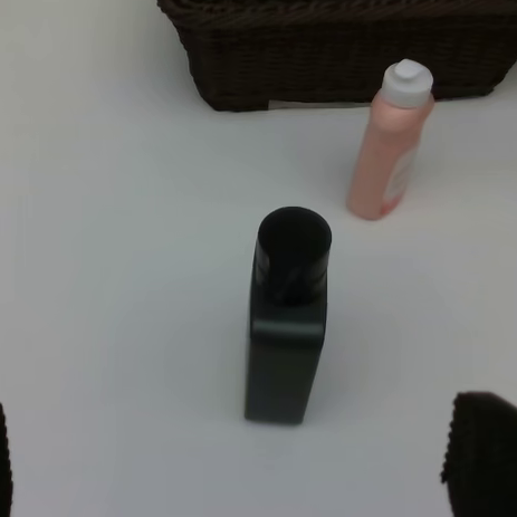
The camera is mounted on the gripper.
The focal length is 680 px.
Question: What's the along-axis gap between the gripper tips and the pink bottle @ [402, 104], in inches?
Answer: It's 11.1 in.

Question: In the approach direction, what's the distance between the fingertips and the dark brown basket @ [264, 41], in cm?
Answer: Approx. 38.7 cm.

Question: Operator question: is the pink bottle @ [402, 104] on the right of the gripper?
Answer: Yep.

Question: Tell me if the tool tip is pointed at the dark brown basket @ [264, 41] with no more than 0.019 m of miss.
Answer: Nope.

